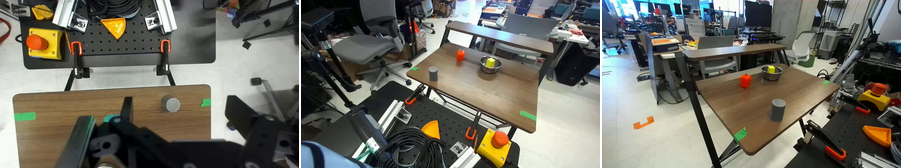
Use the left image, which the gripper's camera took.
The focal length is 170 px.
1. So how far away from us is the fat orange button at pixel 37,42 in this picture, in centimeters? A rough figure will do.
Approximately 41 cm
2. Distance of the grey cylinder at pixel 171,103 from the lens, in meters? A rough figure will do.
Approximately 0.52 m
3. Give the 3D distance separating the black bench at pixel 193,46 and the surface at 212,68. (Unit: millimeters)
Approximately 805 mm
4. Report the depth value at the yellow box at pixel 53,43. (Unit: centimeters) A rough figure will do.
Approximately 46 cm
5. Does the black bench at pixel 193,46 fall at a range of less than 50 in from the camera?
Yes
